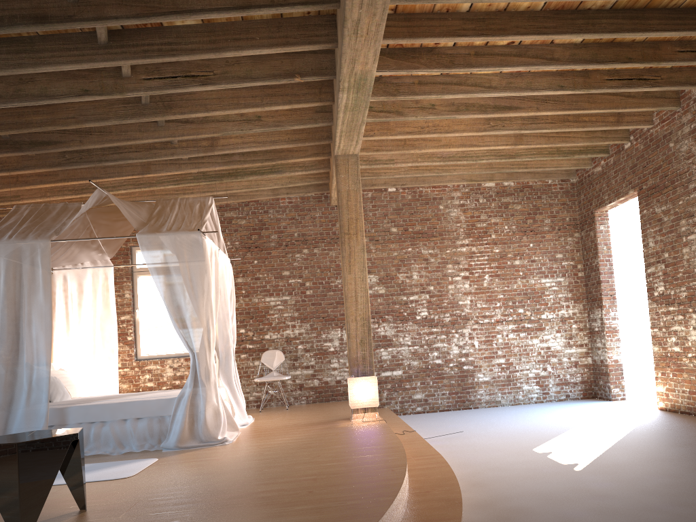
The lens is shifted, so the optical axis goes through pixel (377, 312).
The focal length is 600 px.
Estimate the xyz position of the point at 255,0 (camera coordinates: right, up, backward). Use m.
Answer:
(-0.89, 2.26, -4.34)

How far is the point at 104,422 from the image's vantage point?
19.2 ft

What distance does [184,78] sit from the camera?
5430 millimetres

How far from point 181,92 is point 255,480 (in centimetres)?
360

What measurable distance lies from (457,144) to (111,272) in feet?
15.8

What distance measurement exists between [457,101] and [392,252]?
3272mm

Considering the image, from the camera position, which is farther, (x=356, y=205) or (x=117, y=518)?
(x=356, y=205)

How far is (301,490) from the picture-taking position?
3642 millimetres

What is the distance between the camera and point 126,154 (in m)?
7.07

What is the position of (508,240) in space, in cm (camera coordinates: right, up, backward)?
(215, 120, -994)

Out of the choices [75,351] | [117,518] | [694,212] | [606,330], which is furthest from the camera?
[606,330]

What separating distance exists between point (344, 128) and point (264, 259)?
3772mm

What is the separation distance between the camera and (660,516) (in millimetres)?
3591

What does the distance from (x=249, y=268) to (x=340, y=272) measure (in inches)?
56.9

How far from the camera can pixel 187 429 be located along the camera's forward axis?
5739 millimetres

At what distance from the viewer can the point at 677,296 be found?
24.4 feet

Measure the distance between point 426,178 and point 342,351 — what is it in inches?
124

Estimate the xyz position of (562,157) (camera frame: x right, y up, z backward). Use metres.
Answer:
(2.71, 2.29, -8.83)

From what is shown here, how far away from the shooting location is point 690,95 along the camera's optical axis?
6969 millimetres

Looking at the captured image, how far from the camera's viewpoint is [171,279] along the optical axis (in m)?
6.00

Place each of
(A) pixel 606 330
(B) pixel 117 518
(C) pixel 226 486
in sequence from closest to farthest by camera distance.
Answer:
1. (B) pixel 117 518
2. (C) pixel 226 486
3. (A) pixel 606 330

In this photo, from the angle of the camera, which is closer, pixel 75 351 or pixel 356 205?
pixel 356 205

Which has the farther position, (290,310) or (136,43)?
(290,310)
